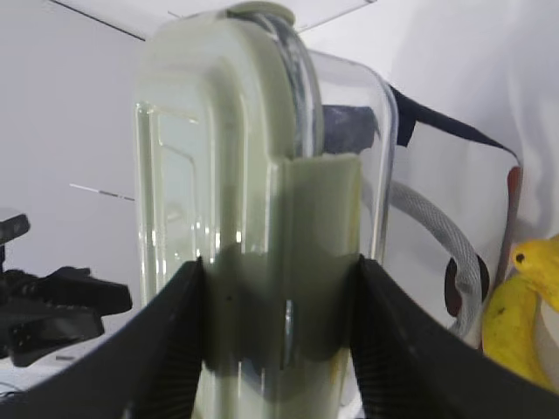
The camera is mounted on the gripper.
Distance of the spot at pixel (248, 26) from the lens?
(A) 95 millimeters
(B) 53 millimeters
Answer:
A
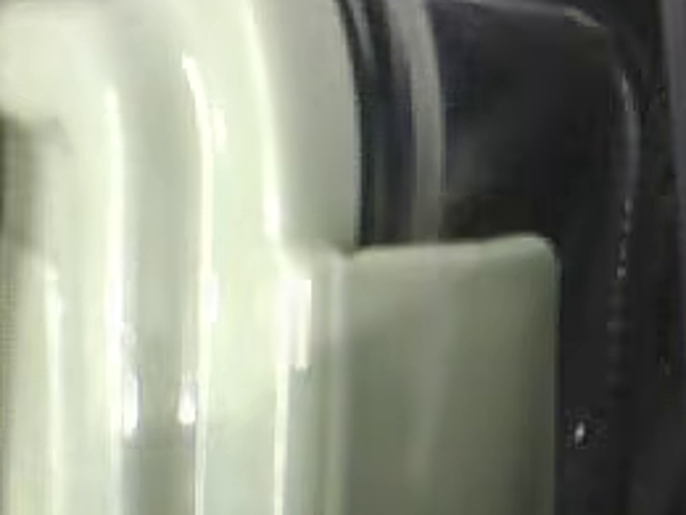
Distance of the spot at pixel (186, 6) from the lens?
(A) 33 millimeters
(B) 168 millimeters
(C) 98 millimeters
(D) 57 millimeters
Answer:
C
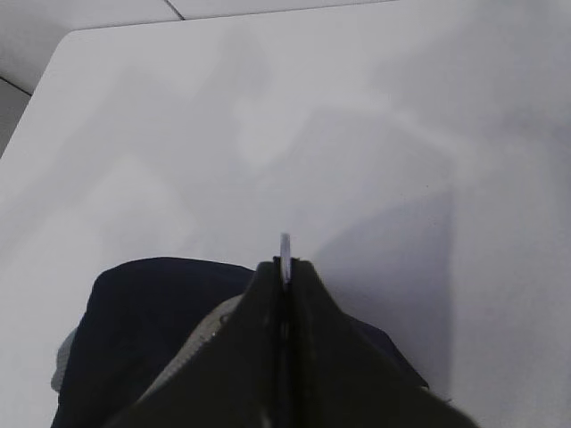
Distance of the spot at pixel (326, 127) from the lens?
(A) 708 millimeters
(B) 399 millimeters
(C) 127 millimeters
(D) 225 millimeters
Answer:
B
